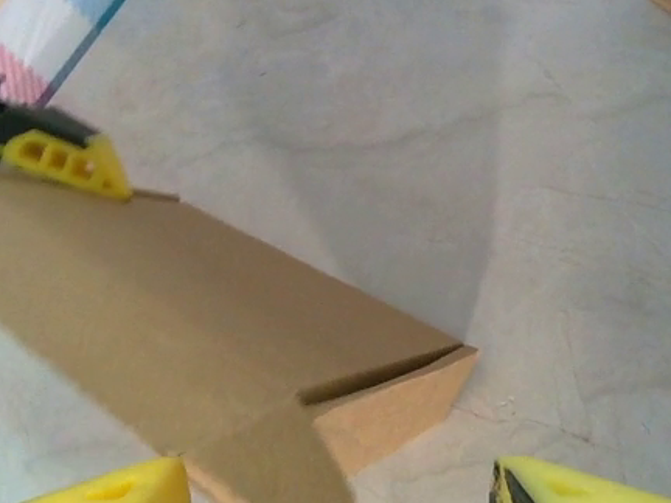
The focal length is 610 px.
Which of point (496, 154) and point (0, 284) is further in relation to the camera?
point (496, 154)

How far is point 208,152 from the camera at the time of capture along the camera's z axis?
46.7 centimetres

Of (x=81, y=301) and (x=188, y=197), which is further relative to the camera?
(x=188, y=197)

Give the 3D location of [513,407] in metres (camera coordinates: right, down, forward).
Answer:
(0.079, 0.069, 0.270)

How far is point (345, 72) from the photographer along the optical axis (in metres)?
0.432

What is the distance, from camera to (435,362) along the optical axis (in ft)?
0.832

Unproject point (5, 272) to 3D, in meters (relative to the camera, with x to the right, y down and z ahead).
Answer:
(-0.102, 0.007, 0.187)

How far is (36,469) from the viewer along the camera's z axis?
402 mm

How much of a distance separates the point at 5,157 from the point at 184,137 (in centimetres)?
22.1

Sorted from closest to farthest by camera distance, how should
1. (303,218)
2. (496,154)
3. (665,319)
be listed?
(665,319), (496,154), (303,218)

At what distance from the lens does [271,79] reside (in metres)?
0.471

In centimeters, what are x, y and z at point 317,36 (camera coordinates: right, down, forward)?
(-1.4, -16.4, 46.7)

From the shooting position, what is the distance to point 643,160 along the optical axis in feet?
0.963

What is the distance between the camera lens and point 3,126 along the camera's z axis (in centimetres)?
27.8

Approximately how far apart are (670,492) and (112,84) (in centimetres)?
56.6

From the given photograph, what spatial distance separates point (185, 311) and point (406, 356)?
0.090 m

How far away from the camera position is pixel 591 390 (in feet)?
0.846

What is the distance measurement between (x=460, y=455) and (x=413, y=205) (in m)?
0.140

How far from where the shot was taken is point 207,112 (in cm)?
49.4

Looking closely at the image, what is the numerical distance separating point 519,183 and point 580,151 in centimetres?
3.4

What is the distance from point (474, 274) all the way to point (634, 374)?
0.088m

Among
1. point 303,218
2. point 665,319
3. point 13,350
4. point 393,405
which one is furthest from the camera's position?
point 13,350

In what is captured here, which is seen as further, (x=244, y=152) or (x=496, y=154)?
(x=244, y=152)
